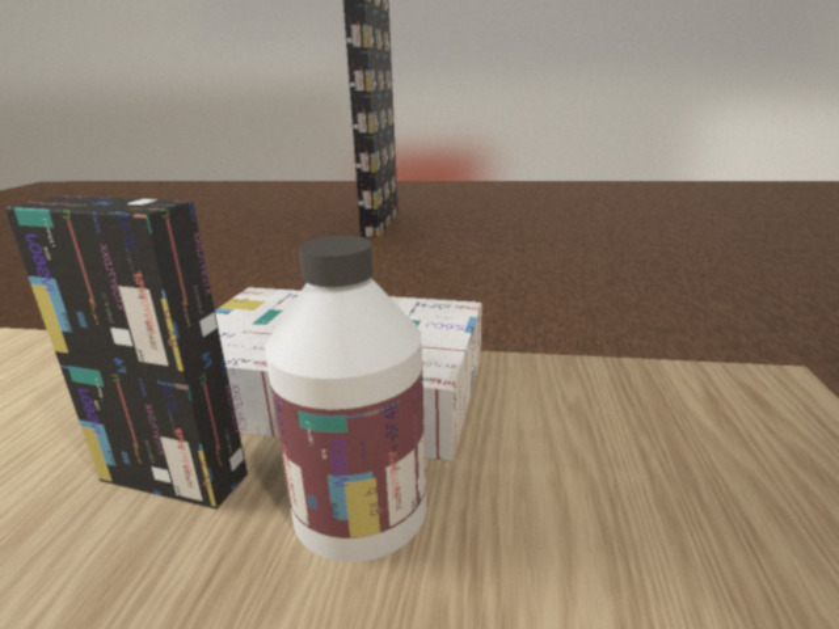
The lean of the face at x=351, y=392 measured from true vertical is 0 degrees.
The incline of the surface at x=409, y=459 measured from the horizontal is 90 degrees.
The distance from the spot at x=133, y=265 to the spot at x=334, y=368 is 102 millimeters.
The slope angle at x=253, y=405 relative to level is 90 degrees.
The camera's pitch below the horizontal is 24 degrees.
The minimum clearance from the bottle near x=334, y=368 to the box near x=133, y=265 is 37 millimeters.
